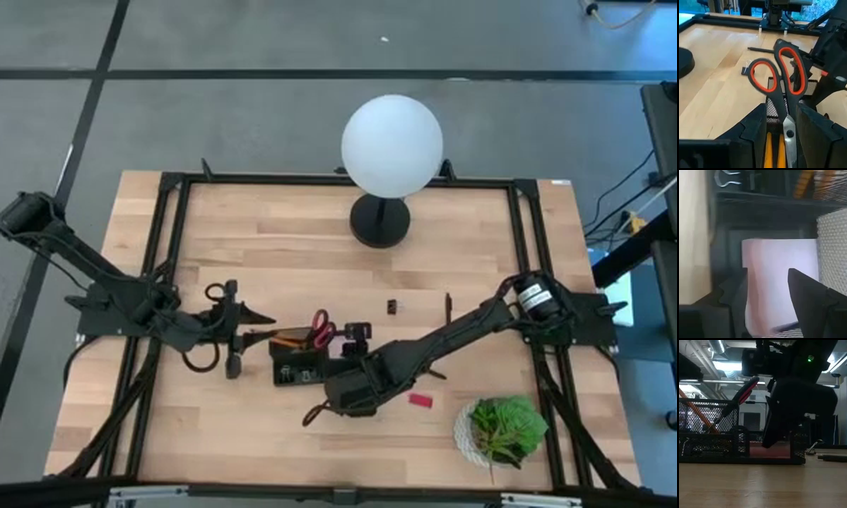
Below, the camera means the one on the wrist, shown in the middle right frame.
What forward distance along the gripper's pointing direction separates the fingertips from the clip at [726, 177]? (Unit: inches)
2 inches
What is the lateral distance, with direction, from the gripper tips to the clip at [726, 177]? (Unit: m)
0.03 meters left
